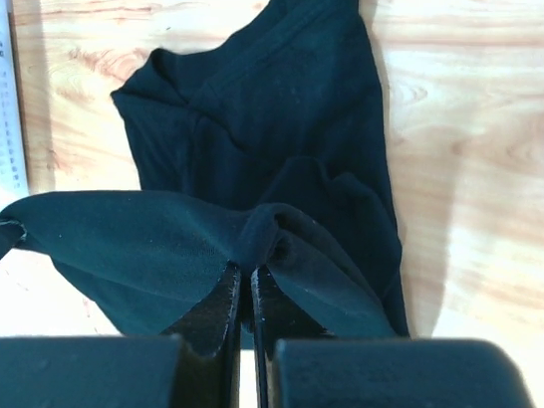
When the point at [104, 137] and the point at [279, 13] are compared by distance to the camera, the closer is the point at [279, 13].
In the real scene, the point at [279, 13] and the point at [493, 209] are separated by sixteen centimetres, point to point.
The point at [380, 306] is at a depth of twenty-three centimetres.
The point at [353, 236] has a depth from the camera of twenty-four centimetres.
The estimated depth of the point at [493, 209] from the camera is twenty centimetres.
